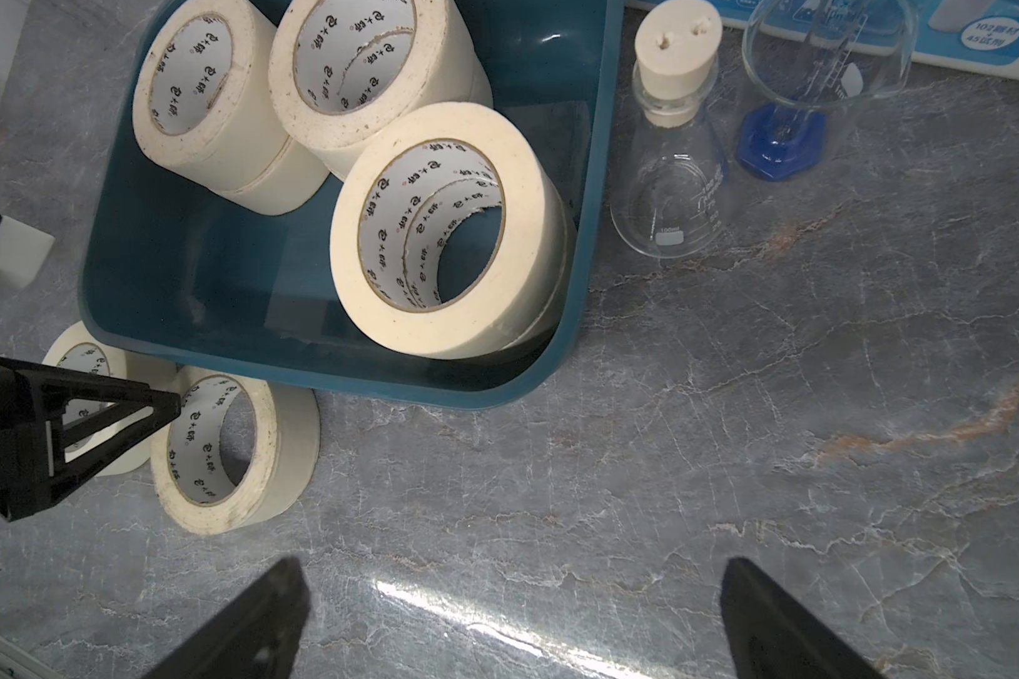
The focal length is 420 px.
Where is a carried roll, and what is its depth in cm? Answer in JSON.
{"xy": [448, 164], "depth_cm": 22.6}
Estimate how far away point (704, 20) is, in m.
0.132
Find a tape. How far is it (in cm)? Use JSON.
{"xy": [77, 351], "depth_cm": 35.0}
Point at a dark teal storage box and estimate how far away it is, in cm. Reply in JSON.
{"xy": [206, 286], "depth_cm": 35.3}
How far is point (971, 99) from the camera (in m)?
0.205
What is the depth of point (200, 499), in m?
0.285
